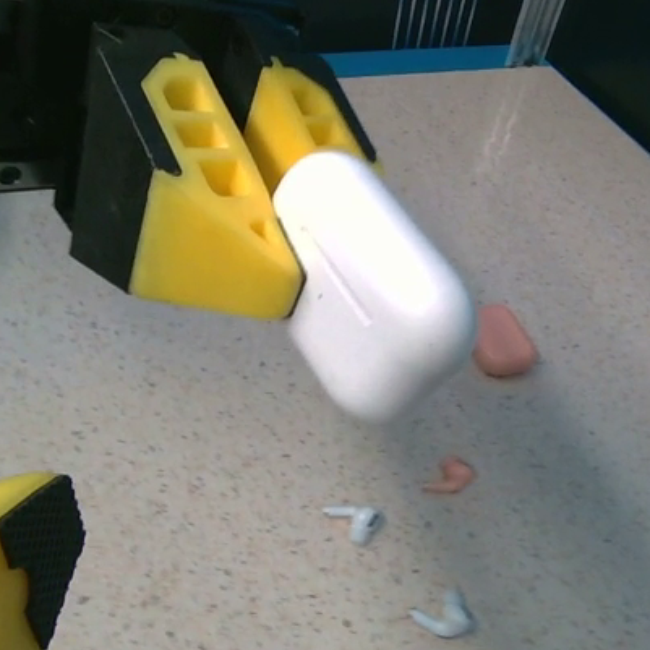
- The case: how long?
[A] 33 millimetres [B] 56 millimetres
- B
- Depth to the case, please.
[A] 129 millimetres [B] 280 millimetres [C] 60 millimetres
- A
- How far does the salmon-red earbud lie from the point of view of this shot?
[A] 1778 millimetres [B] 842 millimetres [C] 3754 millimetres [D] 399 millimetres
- D
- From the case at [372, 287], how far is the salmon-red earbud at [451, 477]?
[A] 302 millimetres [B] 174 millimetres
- A
